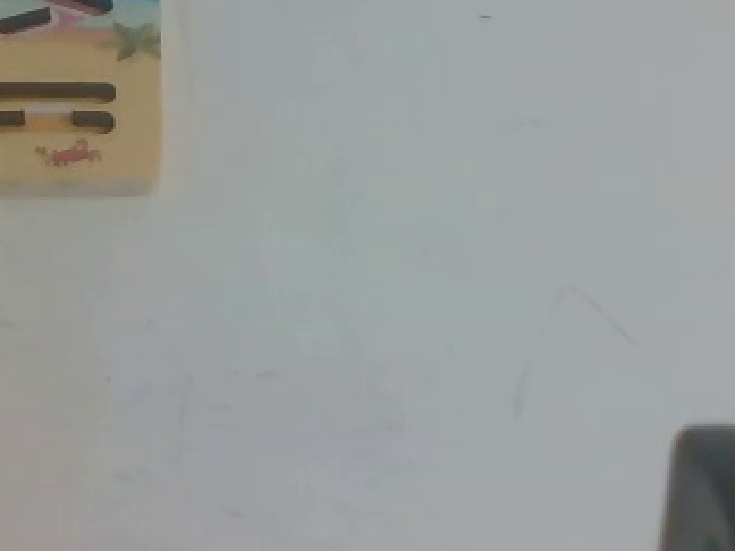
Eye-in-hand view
Question: The point at column 78, row 527 and the point at column 404, row 205: which of them is farther from the lens?
Answer: point at column 404, row 205

Question: Give the depth of the point at column 706, row 218 relative to the camera. In cm, please. Digits only.
Answer: 37

Question: If I'm looking through this camera, how far away is the point at column 720, row 214 in cm? Digits only.
Answer: 37

